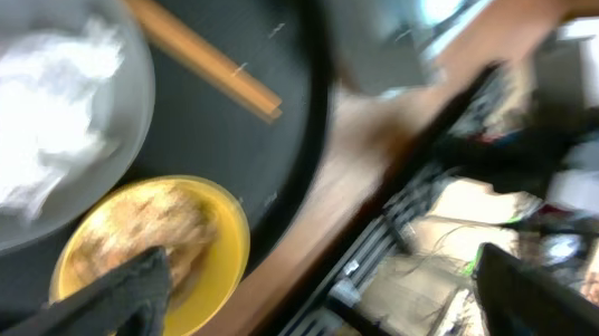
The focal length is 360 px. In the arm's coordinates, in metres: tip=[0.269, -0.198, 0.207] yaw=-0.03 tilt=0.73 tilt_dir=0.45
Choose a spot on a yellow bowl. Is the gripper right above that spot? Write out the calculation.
Yellow bowl: pixel (226, 259)
Spot straight below the gripper: (141, 149)
Gap right in the image ≈ 0.053 m
Gap up in the image ≈ -0.092 m
Image right, in the arm's axes = (cos(yaw), sin(yaw)) = (cos(-0.03), sin(-0.03)) = (1.000, -0.030)
Image up, in the arm's axes = (-sin(yaw), cos(yaw)) = (0.030, 1.000)
Move = gap right × image right + gap up × image up = 0.053 × (1.000, -0.030) + (-0.092) × (0.030, 1.000) = (0.050, -0.094) m
New position = tip + move = (0.269, -0.198) + (0.050, -0.094) = (0.319, -0.292) m
Distance to move = √(0.050² + (-0.094)²) = 0.106 m
Lined up (within 0.02 m)? 0.106 ≥ 0.02, so no
